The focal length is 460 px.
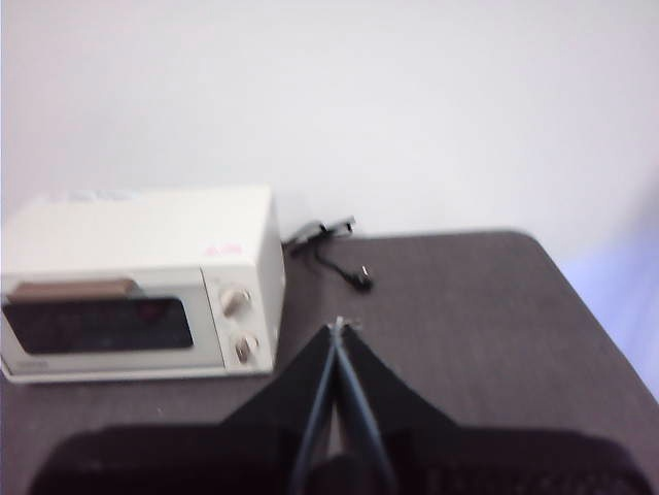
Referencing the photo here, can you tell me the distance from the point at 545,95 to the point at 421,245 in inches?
13.56

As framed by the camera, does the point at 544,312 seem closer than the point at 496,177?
Yes

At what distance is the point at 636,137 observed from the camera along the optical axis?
2.793 feet

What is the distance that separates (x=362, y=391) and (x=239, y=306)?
48.6 centimetres

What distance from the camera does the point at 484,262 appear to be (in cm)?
87.2

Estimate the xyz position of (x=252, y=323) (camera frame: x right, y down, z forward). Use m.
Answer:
(-0.107, 0.097, 0.581)

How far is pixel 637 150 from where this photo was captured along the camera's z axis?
0.864 metres

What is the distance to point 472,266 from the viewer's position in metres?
0.863

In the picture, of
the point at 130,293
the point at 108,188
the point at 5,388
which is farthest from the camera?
the point at 108,188

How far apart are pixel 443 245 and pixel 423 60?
35.0 cm

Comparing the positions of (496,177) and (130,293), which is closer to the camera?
(130,293)

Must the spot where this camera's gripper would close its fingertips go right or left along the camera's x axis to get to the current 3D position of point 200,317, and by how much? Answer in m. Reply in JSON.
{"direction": "left", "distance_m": 0.170}

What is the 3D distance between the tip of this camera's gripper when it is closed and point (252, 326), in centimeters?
46.8

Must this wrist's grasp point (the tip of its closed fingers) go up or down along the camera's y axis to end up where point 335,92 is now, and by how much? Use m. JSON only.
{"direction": "up", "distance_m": 0.288}

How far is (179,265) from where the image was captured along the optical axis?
53.3cm

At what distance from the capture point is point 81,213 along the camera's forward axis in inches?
25.25

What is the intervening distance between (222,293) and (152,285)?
0.268 ft

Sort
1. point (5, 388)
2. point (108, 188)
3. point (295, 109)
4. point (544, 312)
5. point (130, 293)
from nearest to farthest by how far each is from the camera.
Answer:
point (130, 293)
point (5, 388)
point (544, 312)
point (295, 109)
point (108, 188)

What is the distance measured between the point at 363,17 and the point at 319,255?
0.421 metres

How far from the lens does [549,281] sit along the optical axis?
819mm

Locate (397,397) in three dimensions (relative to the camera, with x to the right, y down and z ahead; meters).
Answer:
(0.012, 0.029, 0.089)

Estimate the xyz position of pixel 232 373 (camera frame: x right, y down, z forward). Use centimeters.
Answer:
(-15.0, 18.1, 66.0)

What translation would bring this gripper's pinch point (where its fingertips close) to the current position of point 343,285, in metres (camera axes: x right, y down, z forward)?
(0.010, 0.044, 0.692)

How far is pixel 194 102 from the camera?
2.602ft

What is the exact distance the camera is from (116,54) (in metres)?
0.750

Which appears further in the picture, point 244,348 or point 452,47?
point 452,47

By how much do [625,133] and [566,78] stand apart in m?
0.163
